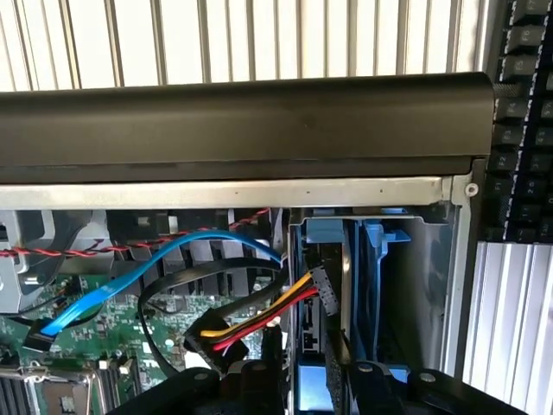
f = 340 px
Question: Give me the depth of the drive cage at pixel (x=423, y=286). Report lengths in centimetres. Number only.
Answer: 18.2

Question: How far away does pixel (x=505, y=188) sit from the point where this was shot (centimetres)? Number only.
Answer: 25.9

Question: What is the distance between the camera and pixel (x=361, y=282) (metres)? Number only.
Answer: 0.189

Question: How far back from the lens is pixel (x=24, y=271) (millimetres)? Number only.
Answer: 159

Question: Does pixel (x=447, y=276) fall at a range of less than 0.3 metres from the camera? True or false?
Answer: True

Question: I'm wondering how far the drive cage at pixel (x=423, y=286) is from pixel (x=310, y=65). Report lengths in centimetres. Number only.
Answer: 19.7

